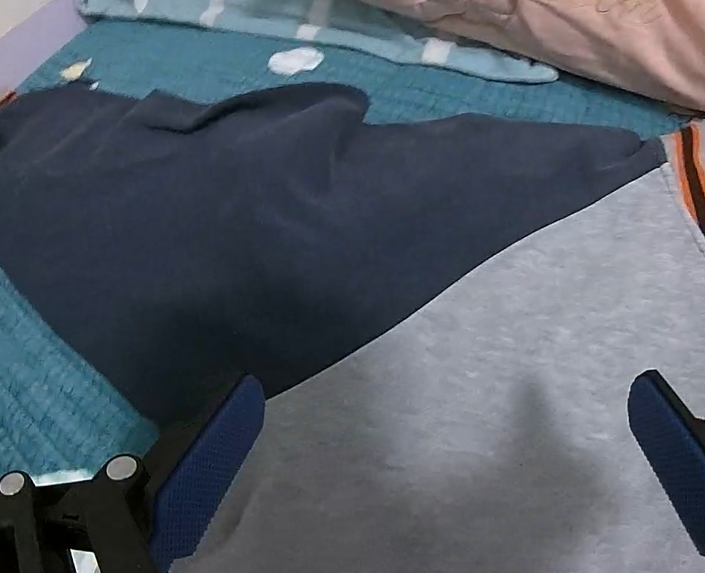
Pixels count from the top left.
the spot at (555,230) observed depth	18.3 cm
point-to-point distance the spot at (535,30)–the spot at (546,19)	1.1 cm
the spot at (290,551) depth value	12.9 cm
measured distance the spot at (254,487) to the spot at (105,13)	47.4 cm
